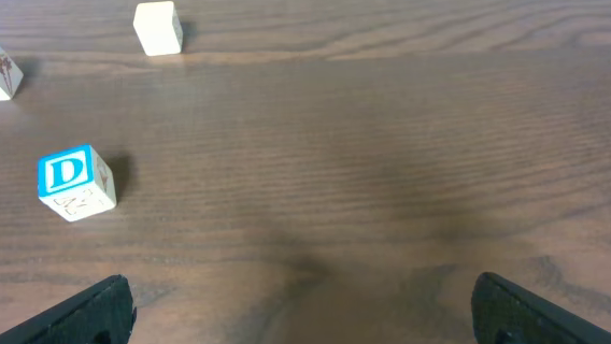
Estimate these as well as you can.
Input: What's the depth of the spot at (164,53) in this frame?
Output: 29.3 centimetres
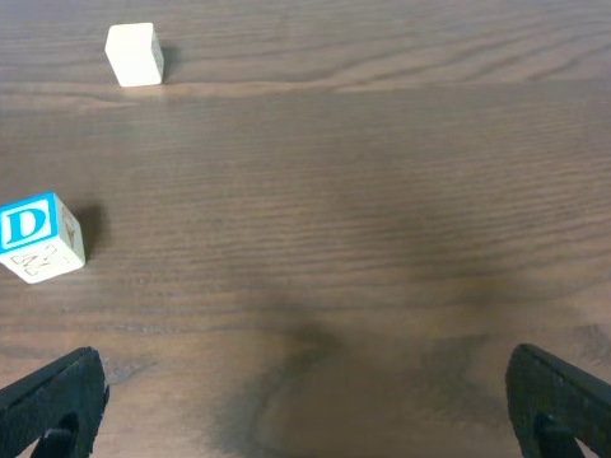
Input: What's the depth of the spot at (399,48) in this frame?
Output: 32.0 centimetres
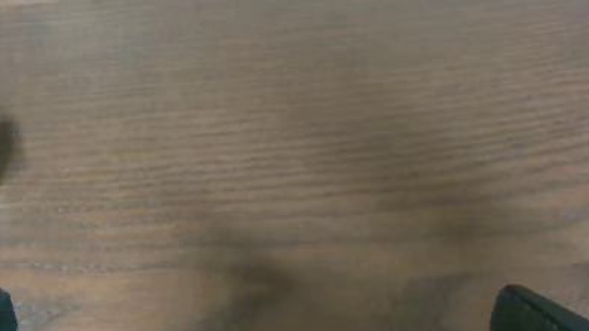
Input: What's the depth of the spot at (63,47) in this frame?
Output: 25.2 centimetres
